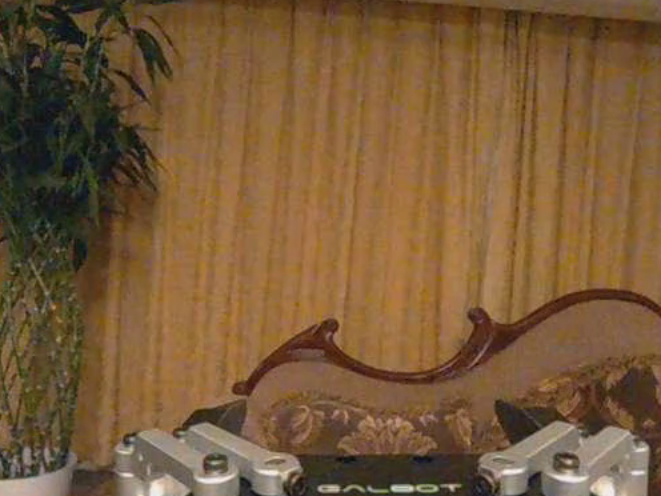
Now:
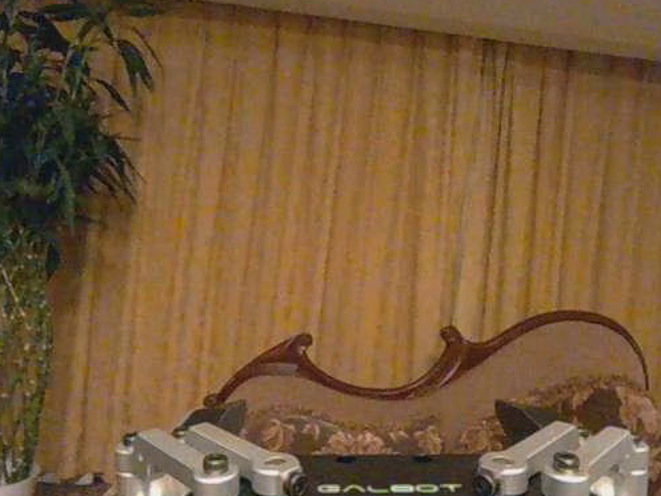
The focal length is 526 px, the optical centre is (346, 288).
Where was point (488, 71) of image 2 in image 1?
[511, 44]
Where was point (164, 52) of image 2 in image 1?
[181, 39]
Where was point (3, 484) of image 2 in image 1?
[42, 473]
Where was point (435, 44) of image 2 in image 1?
[455, 18]
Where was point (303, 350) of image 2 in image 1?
[329, 335]
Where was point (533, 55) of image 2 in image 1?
[558, 25]
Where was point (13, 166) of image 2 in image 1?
[38, 160]
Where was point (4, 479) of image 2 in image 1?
[43, 468]
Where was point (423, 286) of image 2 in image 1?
[448, 267]
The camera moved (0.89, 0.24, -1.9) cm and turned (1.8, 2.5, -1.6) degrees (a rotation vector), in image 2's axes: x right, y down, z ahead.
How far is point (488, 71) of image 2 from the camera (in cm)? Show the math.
Match in image 1: (511, 44)
Lens distortion: small
Without the rotation = (511, 44) rotated by (-1.8, -2.5, 1.6) degrees = (490, 71)
Parallax in x = 490 - 488 = 2 px, too small to triangulate
Depth ~ 254.9 cm
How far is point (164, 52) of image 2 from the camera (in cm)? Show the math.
Match in image 1: (181, 39)
Lens distortion: small
Without the rotation = (181, 39) rotated by (-1.8, -2.5, 1.6) degrees = (165, 51)
Parallax in x = 165 - 164 = 1 px, too small to triangulate
Depth ~ 243.6 cm
